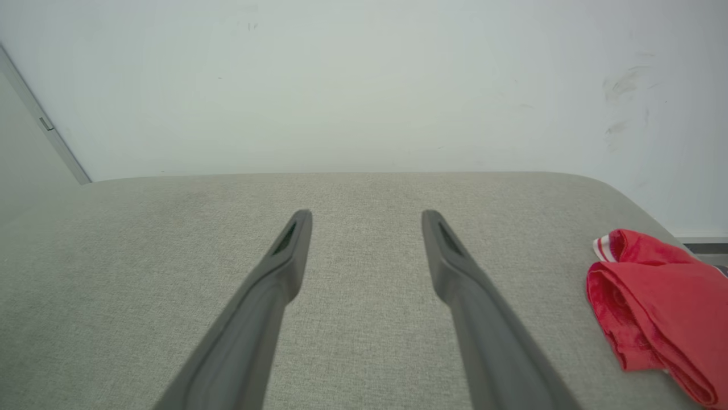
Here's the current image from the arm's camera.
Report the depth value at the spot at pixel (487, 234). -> 341 millimeters.
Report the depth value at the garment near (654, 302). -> 218 millimeters.
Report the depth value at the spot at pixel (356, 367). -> 225 millimeters.
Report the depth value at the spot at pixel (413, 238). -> 341 millimeters.
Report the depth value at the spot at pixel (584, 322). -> 243 millimeters.
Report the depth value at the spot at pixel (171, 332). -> 259 millimeters.
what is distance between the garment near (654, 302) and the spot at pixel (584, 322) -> 55 millimeters.
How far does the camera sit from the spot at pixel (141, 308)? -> 283 millimeters.
